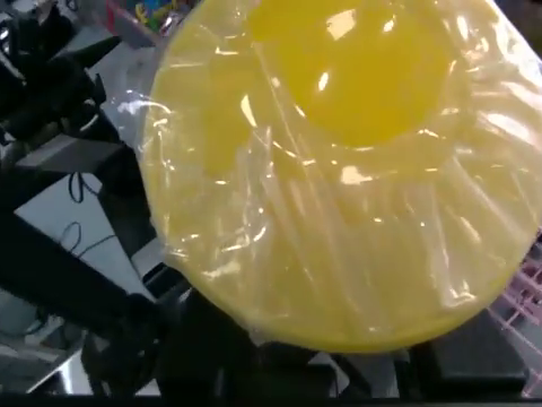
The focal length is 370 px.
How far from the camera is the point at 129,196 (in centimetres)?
65.0

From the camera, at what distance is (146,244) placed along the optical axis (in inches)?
23.84

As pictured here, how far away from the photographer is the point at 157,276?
572mm

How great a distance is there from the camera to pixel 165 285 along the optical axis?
565mm

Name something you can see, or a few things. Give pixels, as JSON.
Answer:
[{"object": "chip can", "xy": [351, 171]}]

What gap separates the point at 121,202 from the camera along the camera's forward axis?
0.649 metres

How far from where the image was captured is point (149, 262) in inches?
23.09
